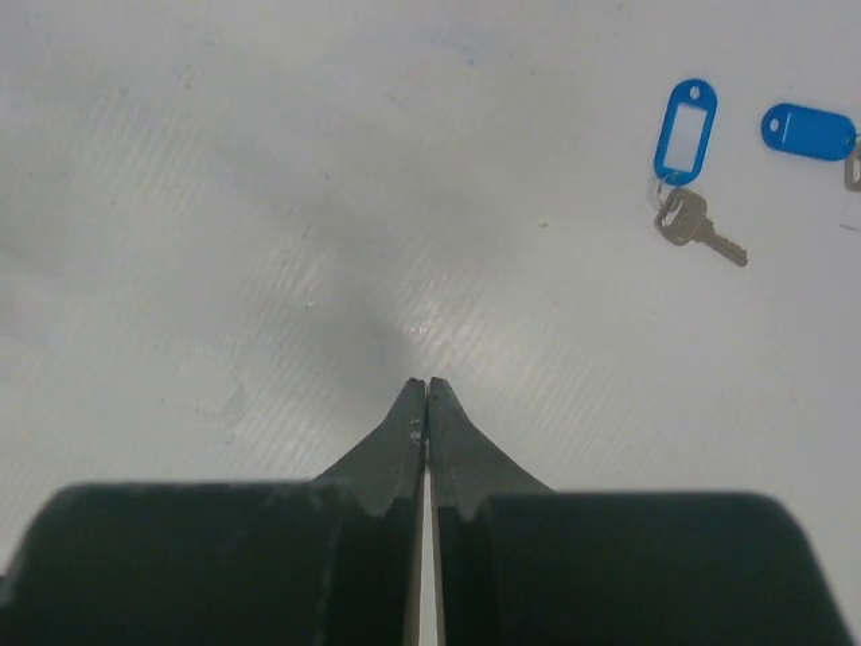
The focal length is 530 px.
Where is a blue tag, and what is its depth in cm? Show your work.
Position in the image: (794, 128)
Opposite edges: (804, 154), (813, 110)
Span in pixels = sqrt((813 - 804)**2 + (154 - 110)**2) = 45 px
Actual span ~ 2.1 cm
Depth = focal length * actual span / span in pixels = 530 * 2.1 / 45 = 24.7 cm
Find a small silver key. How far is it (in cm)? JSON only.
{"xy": [692, 225], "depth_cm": 24.9}
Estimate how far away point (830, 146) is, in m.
0.252
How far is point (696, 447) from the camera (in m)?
0.267
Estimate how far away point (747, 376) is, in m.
0.265
